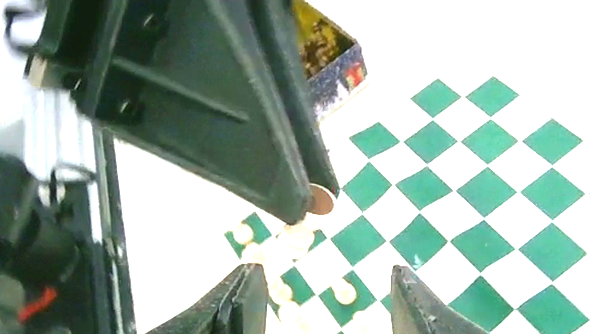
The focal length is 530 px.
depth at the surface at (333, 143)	510 mm
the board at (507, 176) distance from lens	429 mm
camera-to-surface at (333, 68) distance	499 mm
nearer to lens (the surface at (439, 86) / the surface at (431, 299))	The surface at (431, 299)
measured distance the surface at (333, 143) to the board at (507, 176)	166 mm
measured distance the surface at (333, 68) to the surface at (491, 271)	236 mm
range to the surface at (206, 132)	179 mm
